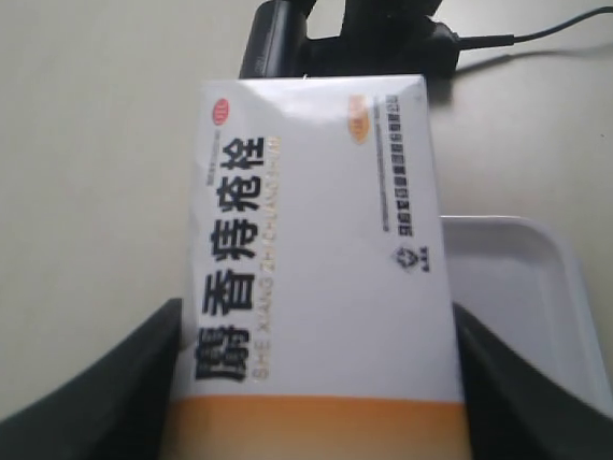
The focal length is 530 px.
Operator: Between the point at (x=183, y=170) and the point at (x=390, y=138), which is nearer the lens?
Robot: point at (x=390, y=138)
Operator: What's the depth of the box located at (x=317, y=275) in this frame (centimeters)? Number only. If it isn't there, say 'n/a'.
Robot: 9.3
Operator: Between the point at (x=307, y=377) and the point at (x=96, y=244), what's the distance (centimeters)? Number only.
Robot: 27.4
